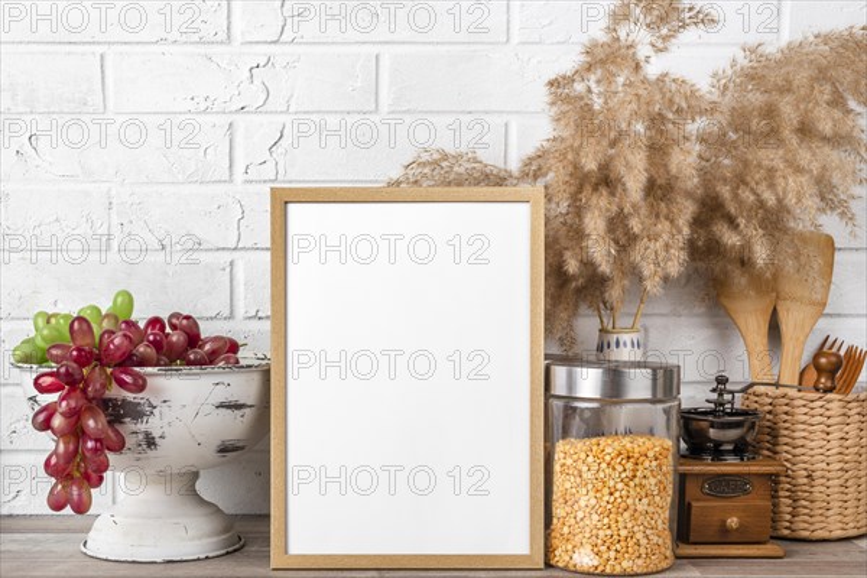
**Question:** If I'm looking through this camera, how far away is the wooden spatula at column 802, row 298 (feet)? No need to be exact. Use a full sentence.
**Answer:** Relative to the camera, the wooden spatula at column 802, row 298 sits at a depth of 5 feet.

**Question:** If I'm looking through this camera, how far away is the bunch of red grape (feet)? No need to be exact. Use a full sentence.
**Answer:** Relative to the camera, the bunch of red grape sits at a depth of 4 feet.

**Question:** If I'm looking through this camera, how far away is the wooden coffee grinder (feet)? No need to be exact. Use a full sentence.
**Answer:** Relative to the camera, the wooden coffee grinder sits at a depth of 5 feet.

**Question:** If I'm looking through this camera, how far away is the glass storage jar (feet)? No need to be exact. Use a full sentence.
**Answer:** Relative to the camera, the glass storage jar sits at a depth of 4 feet.

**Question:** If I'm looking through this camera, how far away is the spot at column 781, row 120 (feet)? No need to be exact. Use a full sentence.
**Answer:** Relative to the camera, the spot at column 781, row 120 sits at a depth of 5 feet.

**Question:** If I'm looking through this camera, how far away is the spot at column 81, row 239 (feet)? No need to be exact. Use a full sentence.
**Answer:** Relative to the camera, the spot at column 81, row 239 sits at a depth of 5 feet.

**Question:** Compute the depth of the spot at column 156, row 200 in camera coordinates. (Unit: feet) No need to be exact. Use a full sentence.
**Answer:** The spot at column 156, row 200 is at a depth of 5 feet.

